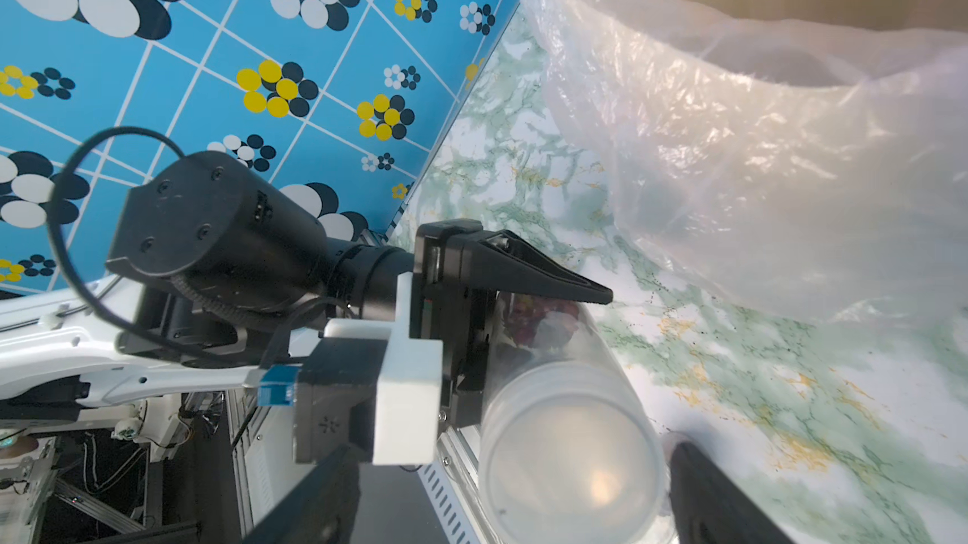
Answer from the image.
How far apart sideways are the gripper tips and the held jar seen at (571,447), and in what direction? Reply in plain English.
1.8 cm right, roughly.
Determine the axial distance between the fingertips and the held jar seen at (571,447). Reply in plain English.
Approximately 0.6 cm.
